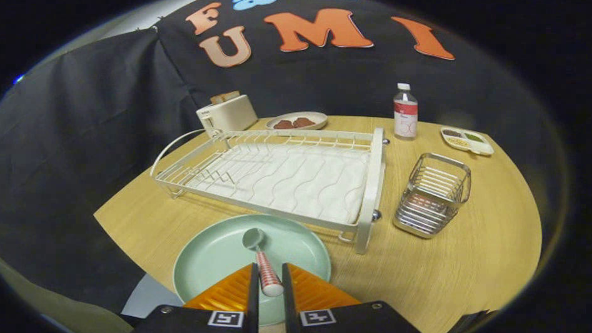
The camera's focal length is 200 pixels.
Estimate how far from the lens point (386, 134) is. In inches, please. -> 21 inches
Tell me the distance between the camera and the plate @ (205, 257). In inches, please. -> 9 inches
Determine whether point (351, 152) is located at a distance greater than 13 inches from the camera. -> Yes
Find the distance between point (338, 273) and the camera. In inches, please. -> 8 inches
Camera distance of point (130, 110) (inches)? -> 31 inches
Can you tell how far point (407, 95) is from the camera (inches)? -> 16 inches
